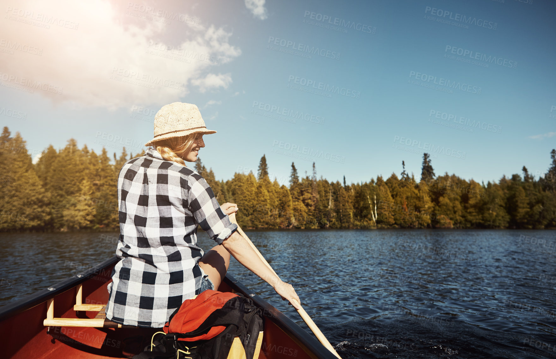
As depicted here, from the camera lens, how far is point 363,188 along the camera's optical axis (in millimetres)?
67125

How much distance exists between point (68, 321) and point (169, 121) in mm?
1889

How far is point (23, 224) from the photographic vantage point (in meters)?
37.6

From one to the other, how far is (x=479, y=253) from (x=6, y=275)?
2549cm

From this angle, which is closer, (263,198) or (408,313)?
(408,313)

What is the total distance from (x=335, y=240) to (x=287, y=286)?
30394 mm

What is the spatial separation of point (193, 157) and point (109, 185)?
5182cm

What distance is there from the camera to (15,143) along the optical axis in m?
41.6

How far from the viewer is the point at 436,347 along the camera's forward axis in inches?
199

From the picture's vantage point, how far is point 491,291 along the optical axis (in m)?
9.55

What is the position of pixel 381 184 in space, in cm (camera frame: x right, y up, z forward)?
(2476, -113, 6938)

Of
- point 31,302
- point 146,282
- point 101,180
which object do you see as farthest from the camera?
point 101,180

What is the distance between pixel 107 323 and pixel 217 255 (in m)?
0.98

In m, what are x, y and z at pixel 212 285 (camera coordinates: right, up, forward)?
(-0.53, -0.85, 2.34)

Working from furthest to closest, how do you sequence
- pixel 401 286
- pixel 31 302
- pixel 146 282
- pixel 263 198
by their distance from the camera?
pixel 263 198, pixel 401 286, pixel 31 302, pixel 146 282

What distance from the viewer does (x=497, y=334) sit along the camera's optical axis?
5.81 metres

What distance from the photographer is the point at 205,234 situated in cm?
3841

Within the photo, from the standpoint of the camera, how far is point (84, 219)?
41.7m

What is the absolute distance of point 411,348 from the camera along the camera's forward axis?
16.3 ft

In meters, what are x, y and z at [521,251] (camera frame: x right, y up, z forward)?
(17.63, -5.19, 21.00)

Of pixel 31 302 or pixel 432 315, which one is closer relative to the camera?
pixel 31 302

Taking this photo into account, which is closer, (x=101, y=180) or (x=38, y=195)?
(x=38, y=195)

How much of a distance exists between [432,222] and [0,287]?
66.3 meters
